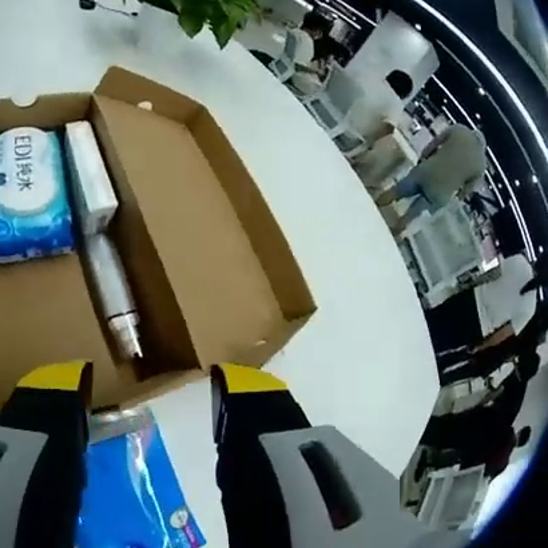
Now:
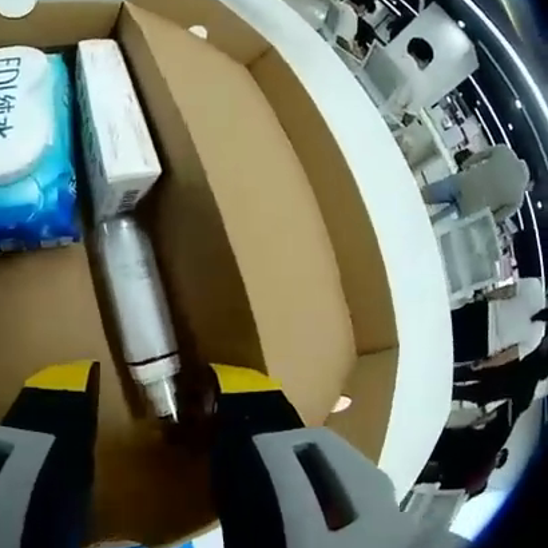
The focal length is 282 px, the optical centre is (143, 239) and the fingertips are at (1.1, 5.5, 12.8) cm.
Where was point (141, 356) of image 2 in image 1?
[114, 312]
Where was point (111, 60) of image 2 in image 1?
[86, 137]
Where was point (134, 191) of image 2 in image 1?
[104, 217]
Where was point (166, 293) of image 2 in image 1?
[127, 276]
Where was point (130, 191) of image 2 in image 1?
[101, 217]
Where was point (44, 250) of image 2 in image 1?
[53, 257]
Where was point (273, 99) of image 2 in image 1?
[203, 147]
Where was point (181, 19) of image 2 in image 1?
[131, 100]
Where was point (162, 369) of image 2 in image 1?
[128, 320]
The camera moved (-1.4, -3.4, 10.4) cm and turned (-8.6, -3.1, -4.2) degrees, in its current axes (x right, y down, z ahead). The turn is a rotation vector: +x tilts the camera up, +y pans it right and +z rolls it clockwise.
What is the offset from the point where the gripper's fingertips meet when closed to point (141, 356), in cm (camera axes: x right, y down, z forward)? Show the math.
In image 1: (114, 312)
Lens distortion: small
Without the rotation = (114, 312) rotated by (8.6, 3.1, 4.2) degrees = (126, 266)
Disparity in y = 266 - 356 = -90 px
Pixels from centre = 266 - 239 = 27 px
Depth = (focal length × move down - pixels from centre × move ahead) / disparity = (282 × (-3.4) - 27 × 10.4) / (-90) = (-958.8 - 280.8) / (-90) = -1239.6 / (-90) = 13.8 cm
Right of the camera ≈ -0.1 cm
Down from the camera ≈ 6.1 cm
From the fingertips = (right, down, depth) - fingertips = (-0.1, 6.1, 13.8) - (1.1, 5.5, 12.8) = (-1.2, 0.6, 1.0) cm
Between the fingers? maybe
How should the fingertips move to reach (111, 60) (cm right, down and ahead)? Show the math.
In image 1: (86, 137)
Lens distortion: too large to triangulate
Depth by eye ≈ 15.0 cm
Right of the camera ≈ -2.0 cm
Down from the camera ≈ -11.2 cm
From the fingertips = (right, down, depth) - fingertips = (-2.0, -11.2, 15.0) - (1.1, 5.5, 12.8) = (-3.1, -16.7, 2.2) cm
Between the fingers? no
